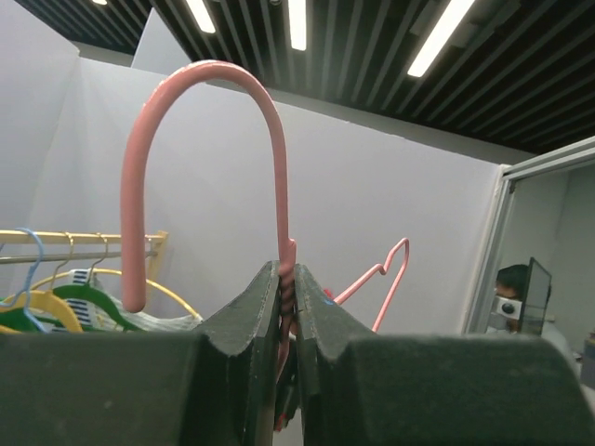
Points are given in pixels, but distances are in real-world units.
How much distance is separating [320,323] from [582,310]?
411.5 centimetres

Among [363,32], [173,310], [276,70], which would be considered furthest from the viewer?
[276,70]

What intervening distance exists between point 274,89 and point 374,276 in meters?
3.40

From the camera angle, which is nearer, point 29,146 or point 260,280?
point 260,280

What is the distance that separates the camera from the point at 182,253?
0.81m

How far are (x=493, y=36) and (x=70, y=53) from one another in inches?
97.38

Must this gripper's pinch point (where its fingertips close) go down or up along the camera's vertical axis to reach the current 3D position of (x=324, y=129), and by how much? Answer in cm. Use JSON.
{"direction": "up", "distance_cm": 23.3}

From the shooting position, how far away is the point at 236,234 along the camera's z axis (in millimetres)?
811

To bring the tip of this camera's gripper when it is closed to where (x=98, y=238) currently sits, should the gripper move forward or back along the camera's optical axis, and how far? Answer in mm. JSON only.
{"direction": "forward", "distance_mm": 397}

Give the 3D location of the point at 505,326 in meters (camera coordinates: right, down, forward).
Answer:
(0.447, 0.208, 0.750)

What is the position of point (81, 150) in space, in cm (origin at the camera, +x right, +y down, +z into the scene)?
(-49.4, -18.1, 85.5)

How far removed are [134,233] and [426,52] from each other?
282.3cm

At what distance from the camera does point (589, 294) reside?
3.17 meters

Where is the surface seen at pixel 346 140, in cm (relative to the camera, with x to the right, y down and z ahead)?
(12.4, -19.0, 80.9)

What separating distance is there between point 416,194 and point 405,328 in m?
0.30

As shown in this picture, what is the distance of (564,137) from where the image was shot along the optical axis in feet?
10.95

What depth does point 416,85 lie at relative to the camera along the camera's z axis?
10.015 feet

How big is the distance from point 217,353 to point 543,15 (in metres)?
2.76

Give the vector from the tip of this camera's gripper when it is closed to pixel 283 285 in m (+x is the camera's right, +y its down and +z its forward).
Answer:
(-0.001, 0.003, -0.021)

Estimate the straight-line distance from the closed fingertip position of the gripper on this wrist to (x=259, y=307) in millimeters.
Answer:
55

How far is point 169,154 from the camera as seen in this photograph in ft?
2.70

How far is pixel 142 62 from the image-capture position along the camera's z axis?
3.813 ft

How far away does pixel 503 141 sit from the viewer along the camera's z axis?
3.62 meters

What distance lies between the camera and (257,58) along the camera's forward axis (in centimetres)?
324.4

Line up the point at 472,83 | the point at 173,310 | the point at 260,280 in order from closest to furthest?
the point at 260,280 < the point at 173,310 < the point at 472,83

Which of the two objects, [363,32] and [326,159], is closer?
[326,159]

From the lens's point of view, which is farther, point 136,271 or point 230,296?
point 230,296
